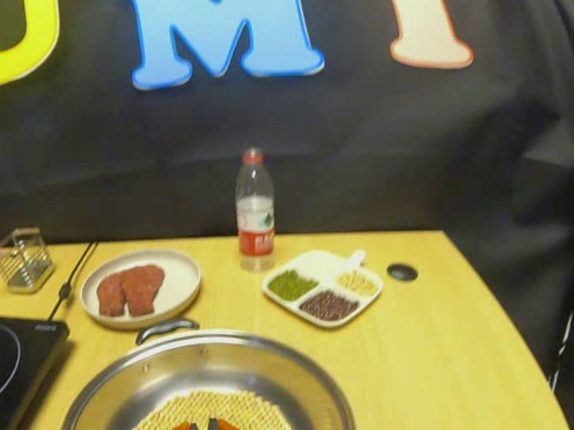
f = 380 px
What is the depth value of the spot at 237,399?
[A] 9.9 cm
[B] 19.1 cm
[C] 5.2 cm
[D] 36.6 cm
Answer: [D] 36.6 cm
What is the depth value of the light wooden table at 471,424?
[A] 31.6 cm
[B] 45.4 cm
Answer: [A] 31.6 cm
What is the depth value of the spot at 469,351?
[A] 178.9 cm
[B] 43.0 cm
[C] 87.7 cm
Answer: [B] 43.0 cm
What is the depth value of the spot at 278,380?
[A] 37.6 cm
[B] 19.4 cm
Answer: [A] 37.6 cm
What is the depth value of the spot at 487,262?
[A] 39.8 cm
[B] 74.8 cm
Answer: [B] 74.8 cm
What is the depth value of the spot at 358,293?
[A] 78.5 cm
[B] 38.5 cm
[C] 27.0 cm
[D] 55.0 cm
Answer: [D] 55.0 cm
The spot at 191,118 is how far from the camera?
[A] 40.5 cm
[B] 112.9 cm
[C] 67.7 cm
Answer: [C] 67.7 cm
